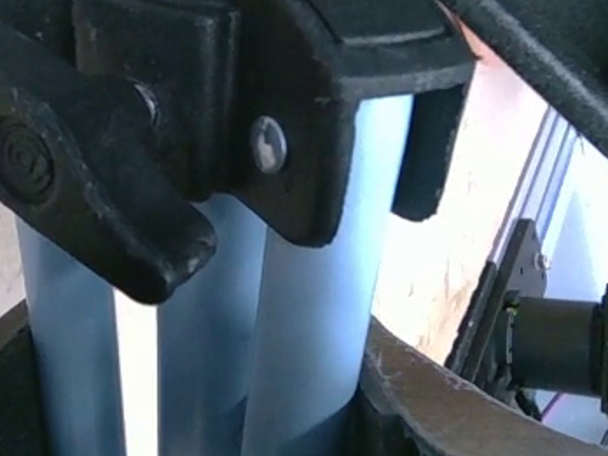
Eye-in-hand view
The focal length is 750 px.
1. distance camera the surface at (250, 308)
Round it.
4 inches
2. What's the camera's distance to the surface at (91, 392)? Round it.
4 inches
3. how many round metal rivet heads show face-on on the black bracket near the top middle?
One round metal rivet head shows face-on there.
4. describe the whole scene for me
A close-up of silvery-blue metal tubes held by black plastic brackets, with a black lever crossing the left side. Behind them is a pale, brightly lit surface, and a black cylindrical part attached to a dark plate sits at the right. A worn brownish curved edge runs across the lower right.
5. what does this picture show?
A close view of silvery-blue metal tubes joined by black plastic brackets and a lever, with a black cylindrical part off to the right.
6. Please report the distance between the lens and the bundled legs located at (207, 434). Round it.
4 inches
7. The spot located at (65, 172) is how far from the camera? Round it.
3 inches
